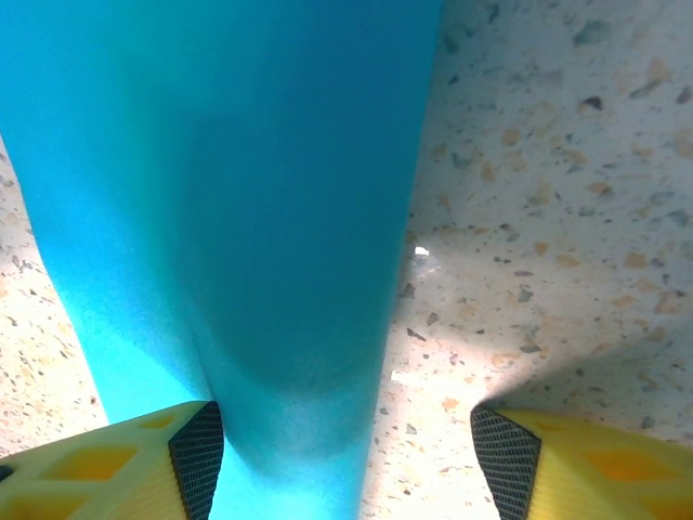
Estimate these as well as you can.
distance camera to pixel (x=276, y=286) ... 81 millimeters
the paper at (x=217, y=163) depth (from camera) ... 71 millimeters
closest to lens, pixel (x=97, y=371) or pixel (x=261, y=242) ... pixel (x=261, y=242)
